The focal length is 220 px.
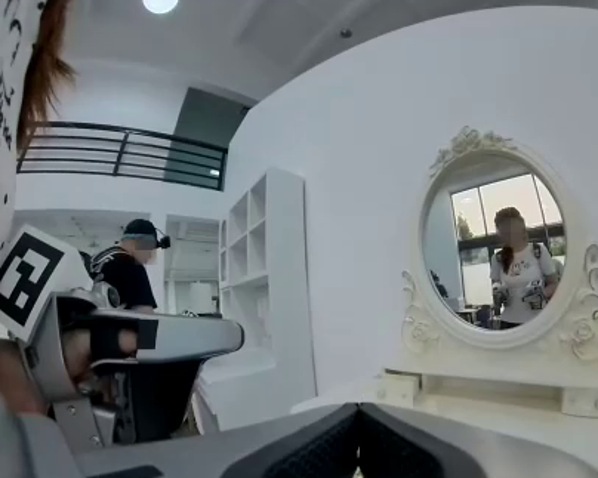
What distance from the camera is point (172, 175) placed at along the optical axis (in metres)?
3.642

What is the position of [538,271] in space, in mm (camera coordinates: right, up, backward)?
(640, -52, -392)

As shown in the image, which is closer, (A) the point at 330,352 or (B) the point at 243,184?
(A) the point at 330,352

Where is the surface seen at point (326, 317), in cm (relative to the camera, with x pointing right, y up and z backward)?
(13.7, -41.7, -114.6)

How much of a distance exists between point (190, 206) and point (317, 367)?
3.012 meters

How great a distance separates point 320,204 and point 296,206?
17.5 centimetres

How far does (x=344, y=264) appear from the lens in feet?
3.547

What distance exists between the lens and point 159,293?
9.510 ft

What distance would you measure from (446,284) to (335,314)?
0.609 metres

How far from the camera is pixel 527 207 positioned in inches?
17.57

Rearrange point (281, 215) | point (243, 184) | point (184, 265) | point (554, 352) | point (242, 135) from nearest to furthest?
point (554, 352) < point (281, 215) < point (243, 184) < point (242, 135) < point (184, 265)

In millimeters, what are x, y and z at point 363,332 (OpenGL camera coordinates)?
(279, -415, -913)

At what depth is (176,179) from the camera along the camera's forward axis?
11.939 ft

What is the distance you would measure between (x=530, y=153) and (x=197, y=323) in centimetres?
81.5

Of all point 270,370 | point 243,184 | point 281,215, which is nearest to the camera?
point 270,370

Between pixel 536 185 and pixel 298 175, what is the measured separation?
136.8 centimetres

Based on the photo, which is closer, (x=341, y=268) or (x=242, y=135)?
(x=341, y=268)

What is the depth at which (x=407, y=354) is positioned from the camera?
0.654m

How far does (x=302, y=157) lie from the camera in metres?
1.597

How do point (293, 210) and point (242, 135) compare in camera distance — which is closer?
point (293, 210)

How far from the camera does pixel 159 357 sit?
125mm

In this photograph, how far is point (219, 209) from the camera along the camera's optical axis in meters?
3.550

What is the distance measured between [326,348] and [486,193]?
1040mm
